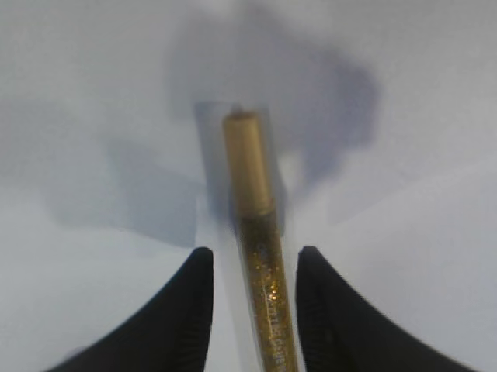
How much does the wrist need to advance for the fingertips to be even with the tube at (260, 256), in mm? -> Projected onto the approach axis, the distance from the fingertips to the tube at (260, 256) comes to 8 millimeters.
